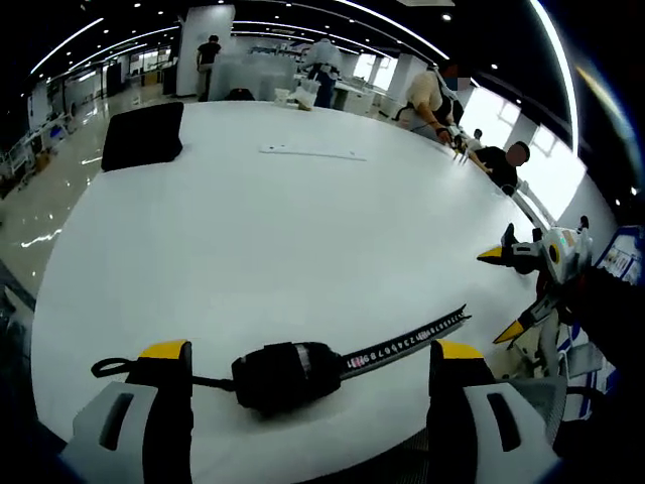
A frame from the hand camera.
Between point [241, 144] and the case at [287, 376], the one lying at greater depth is point [241, 144].
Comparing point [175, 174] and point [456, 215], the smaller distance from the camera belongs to point [175, 174].
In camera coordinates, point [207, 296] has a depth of 216 mm.
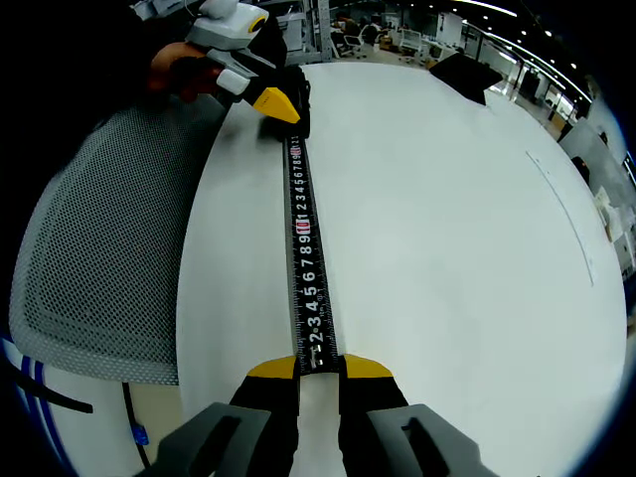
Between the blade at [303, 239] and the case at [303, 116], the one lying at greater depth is the case.
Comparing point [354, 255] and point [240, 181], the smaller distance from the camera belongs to point [354, 255].
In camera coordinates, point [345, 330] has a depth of 132 mm.
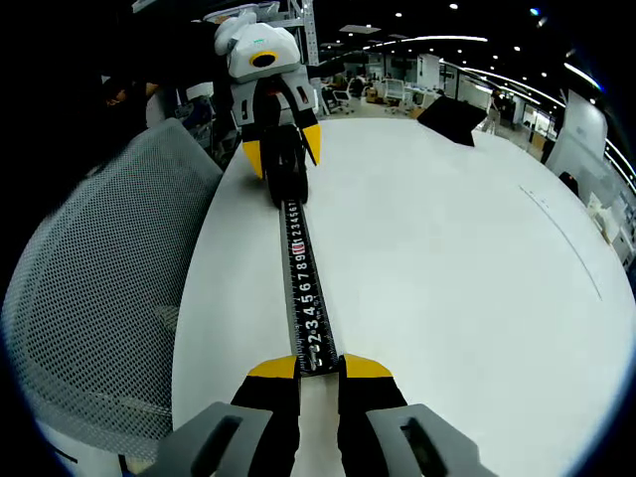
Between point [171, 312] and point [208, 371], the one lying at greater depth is point [171, 312].
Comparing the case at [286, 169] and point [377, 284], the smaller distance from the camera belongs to point [377, 284].
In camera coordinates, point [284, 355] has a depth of 128 mm.
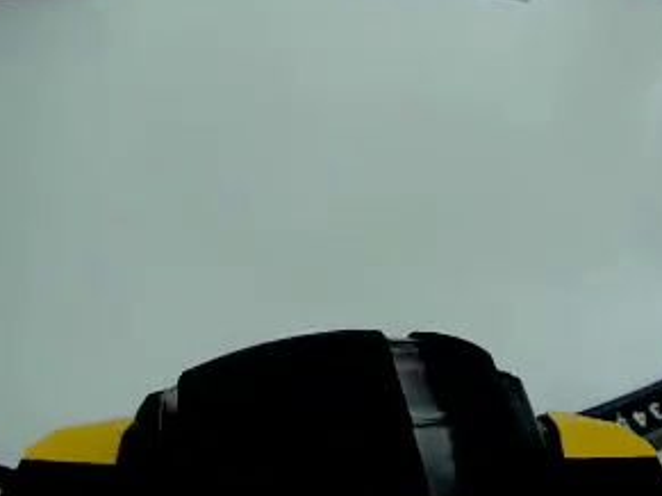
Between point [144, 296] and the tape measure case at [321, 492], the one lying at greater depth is point [144, 296].
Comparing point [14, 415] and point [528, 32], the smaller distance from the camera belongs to point [14, 415].
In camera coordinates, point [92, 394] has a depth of 144 mm.
